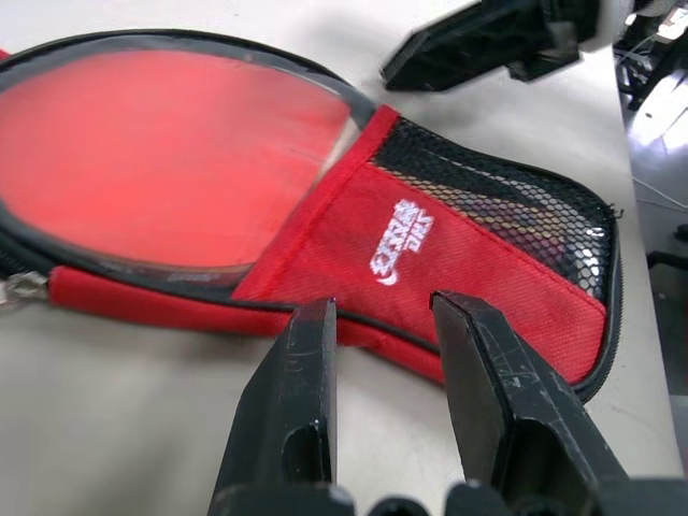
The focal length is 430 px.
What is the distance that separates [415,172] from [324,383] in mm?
129

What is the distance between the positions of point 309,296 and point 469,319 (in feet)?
0.211

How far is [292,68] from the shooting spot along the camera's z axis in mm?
218

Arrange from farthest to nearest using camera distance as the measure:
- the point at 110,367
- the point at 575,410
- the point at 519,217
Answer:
the point at 519,217, the point at 110,367, the point at 575,410

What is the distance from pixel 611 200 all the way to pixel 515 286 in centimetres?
11.7

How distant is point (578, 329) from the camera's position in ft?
0.493

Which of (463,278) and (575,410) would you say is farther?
(463,278)

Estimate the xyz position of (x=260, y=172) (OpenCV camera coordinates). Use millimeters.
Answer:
(-34, -36, 171)

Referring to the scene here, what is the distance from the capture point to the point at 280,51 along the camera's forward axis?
224mm

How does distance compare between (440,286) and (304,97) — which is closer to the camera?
(440,286)

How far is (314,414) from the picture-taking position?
0.062 m

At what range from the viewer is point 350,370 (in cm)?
13.6

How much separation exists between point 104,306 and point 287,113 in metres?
0.118

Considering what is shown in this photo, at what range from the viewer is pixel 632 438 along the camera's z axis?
0.143 m

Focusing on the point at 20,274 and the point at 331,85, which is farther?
the point at 331,85

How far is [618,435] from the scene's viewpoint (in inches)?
5.60

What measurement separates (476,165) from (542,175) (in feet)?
0.118

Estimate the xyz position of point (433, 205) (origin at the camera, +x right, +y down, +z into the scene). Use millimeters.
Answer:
(35, -22, 165)

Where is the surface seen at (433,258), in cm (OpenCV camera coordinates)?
(3.2, -0.1, 15.3)

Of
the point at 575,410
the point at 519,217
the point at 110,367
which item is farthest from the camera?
the point at 519,217

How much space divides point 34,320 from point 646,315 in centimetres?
22.7

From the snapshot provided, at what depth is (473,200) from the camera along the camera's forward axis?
0.578ft

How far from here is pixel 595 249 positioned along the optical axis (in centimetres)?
17.2
